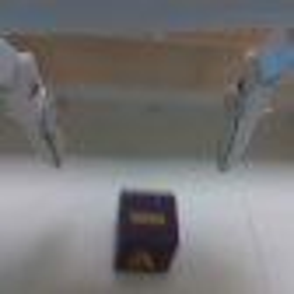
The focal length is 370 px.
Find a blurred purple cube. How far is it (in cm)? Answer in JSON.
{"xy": [148, 232], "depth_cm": 20.8}
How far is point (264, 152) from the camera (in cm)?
30.5
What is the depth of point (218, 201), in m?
0.270
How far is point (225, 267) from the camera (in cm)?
24.2
